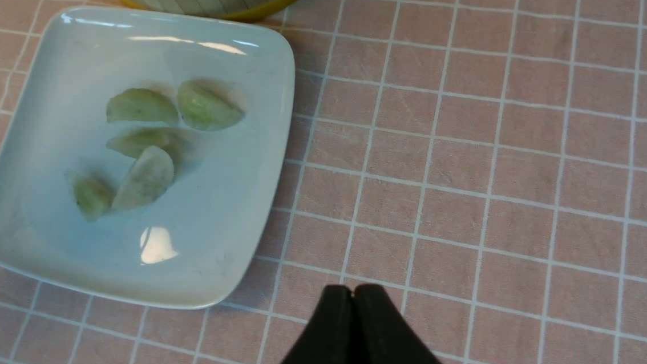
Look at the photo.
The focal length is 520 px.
Prompt: Could you estimate how far the pink checked tabletop at [500, 175] is from the camera (centimetres)? Digits only.
Response: 38.4

Prompt: Tell me the distance from the viewpoint to the spot at pixel [32, 258]. [centimetres] Digits only.
Response: 42.0

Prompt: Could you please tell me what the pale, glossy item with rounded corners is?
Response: A square plate

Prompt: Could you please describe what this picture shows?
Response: A pale square plate holding several light green pieces sits on a pink tiled surface, with part of a yellow-rimmed object at the top edge and a dark gripper at the bottom.

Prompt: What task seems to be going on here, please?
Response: The gripper seems to be handling the green pieces of food on a plate.

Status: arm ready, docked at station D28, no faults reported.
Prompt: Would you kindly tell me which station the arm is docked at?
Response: Station D28

Prompt: What is the direct line distance between the spot at pixel [169, 125] and the pink checked tabletop at [500, 175] (centimetres)? Digits only.
Response: 26.6

